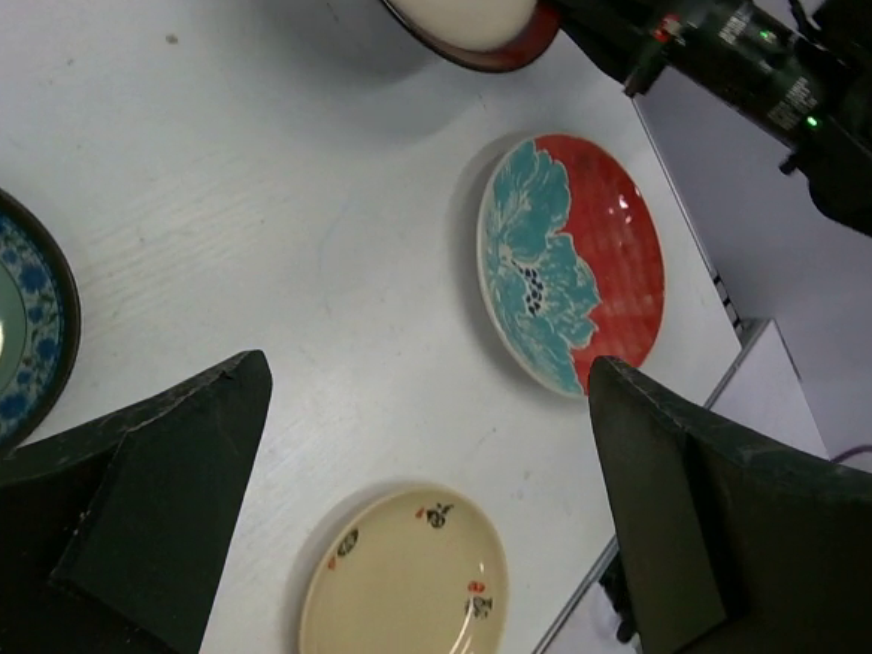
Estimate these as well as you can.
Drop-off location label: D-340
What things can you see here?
Plates, dishes, gripper jaws, black robotic device, white table

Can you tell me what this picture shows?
A gripper's dark jaws reach over a white tabletop with several decorated dishes on it, while a black robotic device with small green lights is at the upper right.

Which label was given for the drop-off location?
D-340

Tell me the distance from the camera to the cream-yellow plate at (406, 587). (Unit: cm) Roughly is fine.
38

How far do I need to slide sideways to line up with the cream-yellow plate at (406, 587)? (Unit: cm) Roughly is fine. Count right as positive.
-2

